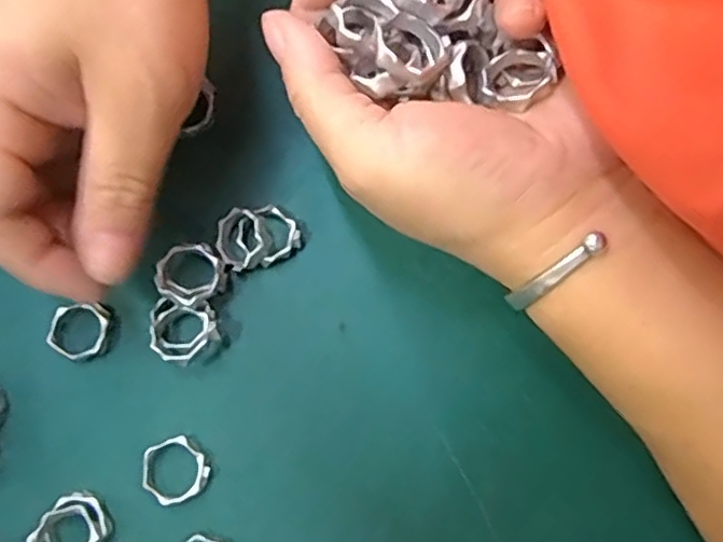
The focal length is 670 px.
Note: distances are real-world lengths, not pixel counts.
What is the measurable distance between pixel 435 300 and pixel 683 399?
0.088 m

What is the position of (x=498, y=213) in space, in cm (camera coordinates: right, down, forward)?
(3.7, -1.5, 18.0)

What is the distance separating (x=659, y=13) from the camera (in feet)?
0.544

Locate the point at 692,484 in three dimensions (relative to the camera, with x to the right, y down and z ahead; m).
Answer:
(0.092, 0.060, 0.186)

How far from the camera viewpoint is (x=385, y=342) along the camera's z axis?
236mm

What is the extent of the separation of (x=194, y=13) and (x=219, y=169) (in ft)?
0.227

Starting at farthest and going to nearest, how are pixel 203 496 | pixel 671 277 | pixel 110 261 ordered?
pixel 203 496, pixel 110 261, pixel 671 277

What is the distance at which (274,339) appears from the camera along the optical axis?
23.7 cm

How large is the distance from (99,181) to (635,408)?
166 millimetres

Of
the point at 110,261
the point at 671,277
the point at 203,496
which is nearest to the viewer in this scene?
the point at 671,277

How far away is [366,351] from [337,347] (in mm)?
10

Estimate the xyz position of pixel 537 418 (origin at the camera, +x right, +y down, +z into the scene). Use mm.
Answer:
(59, 50, 223)

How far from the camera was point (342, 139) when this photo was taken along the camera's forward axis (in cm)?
18.6

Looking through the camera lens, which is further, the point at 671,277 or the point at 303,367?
the point at 303,367

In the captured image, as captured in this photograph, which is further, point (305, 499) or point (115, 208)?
point (305, 499)

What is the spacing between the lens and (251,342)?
0.777 ft

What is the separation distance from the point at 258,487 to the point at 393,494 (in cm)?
4.6

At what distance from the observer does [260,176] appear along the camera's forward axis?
0.252 metres

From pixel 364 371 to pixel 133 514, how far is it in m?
0.092

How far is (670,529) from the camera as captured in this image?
212 mm

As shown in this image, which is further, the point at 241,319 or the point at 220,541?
the point at 241,319

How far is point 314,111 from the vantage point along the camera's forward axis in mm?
190

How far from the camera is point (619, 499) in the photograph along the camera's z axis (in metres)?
0.215
